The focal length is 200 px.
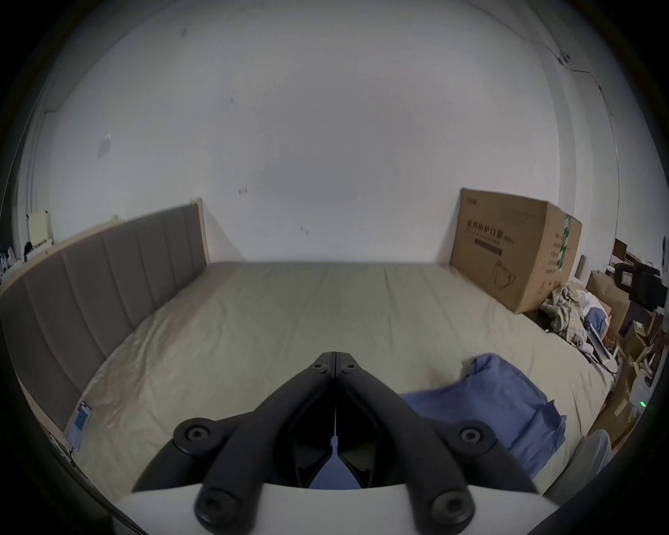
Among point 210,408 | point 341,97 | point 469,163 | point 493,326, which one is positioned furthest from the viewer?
point 469,163

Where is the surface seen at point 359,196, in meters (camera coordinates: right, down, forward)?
(0.129, -0.371, 0.977)

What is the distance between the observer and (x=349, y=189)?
0.96m

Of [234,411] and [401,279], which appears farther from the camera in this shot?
[401,279]

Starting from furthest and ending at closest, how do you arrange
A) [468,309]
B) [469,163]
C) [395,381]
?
[469,163] → [468,309] → [395,381]

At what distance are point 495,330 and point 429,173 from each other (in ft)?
2.79

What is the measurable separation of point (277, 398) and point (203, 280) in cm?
96.5

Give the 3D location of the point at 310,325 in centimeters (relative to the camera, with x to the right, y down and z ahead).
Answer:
(-7.4, 17.3, 57.4)

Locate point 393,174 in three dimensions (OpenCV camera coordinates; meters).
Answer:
(0.306, -0.493, 0.936)

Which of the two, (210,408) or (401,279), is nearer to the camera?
(210,408)

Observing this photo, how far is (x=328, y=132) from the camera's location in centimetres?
84.2

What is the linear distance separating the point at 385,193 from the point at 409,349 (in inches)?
31.11

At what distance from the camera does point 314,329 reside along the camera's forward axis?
55.8 cm

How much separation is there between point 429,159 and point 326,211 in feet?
2.13

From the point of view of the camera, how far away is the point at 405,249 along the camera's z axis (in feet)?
3.62

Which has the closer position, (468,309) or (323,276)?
(468,309)

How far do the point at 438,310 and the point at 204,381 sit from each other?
2.475ft

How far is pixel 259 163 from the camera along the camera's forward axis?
0.88 meters

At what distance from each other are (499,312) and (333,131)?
113.3 centimetres

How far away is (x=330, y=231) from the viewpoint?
1045mm

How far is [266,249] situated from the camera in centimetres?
106.1

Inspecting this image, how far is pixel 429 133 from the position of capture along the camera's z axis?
843 millimetres

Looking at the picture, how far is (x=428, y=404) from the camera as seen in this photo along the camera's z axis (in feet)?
1.03
